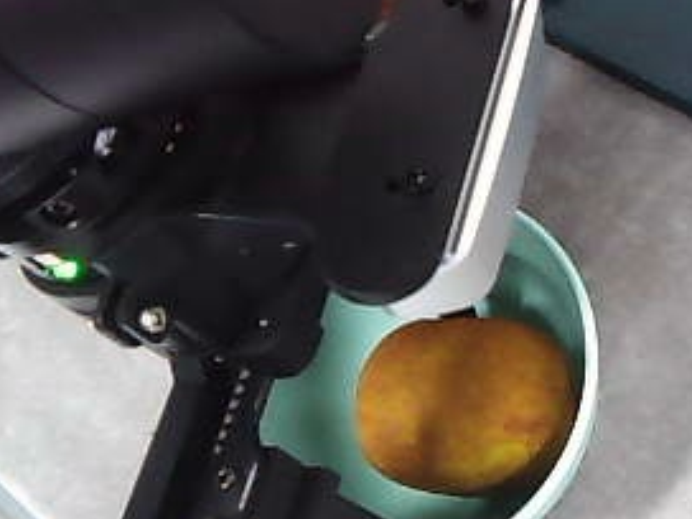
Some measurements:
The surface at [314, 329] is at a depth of 268 millimeters.
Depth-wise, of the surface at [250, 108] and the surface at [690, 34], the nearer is the surface at [250, 108].
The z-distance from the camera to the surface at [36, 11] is 160 millimeters.
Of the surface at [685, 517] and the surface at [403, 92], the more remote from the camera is the surface at [685, 517].
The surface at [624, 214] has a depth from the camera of 382 millimeters.
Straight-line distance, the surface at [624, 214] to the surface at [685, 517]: 105 millimeters.
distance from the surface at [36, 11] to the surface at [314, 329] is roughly 123 millimeters
